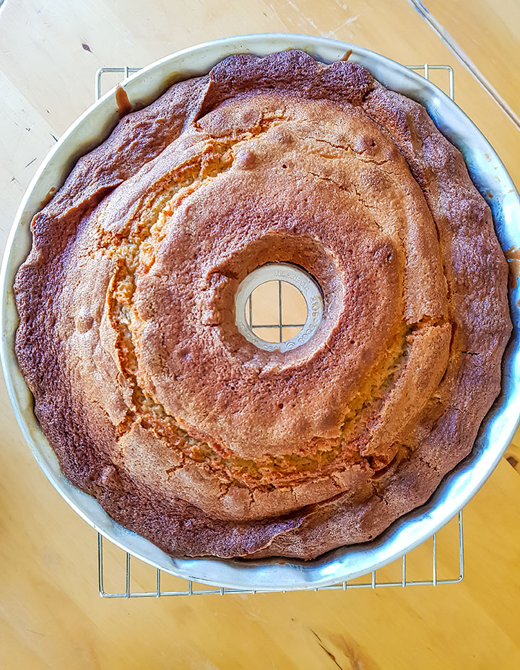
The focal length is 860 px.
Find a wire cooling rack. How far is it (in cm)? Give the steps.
Position in the image: (185, 586)
Edges: (261, 590), (409, 66)
Apparent size = √((409 - 261)² + (590 - 66)²) = 544 px
Actual size ≈ 31.0 cm
Distance = focal length × actual size / apparent size = 860 × 31.0 / 544 = 49.0 cm
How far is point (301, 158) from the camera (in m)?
0.383
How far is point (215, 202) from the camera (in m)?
0.376
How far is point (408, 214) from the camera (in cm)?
38.6
